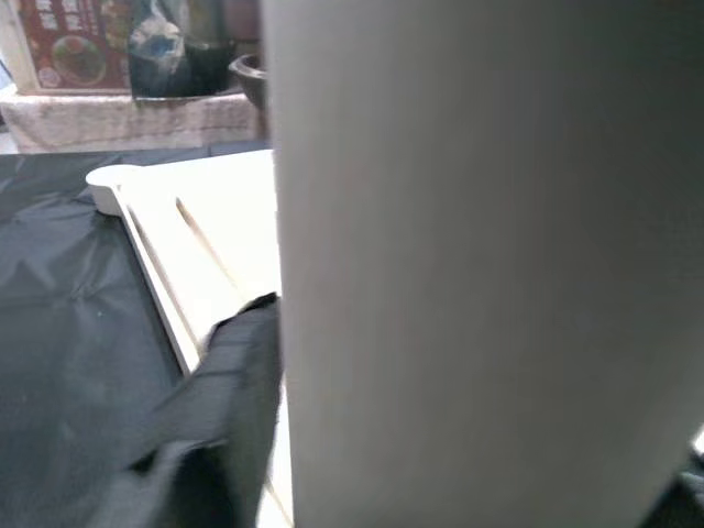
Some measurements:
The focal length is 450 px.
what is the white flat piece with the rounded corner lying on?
it's lying on the black sheet.
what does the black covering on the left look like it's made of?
thin plastic or smooth fabric
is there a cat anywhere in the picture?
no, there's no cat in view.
Work out how far the spot seen at (484, 264) is from the camera's viewpoint. Tell me briefly.
I'd estimate 46 mm.
i need the depth for the spot at pixel (77, 318)
Tell me briefly.
That's 318 mm.
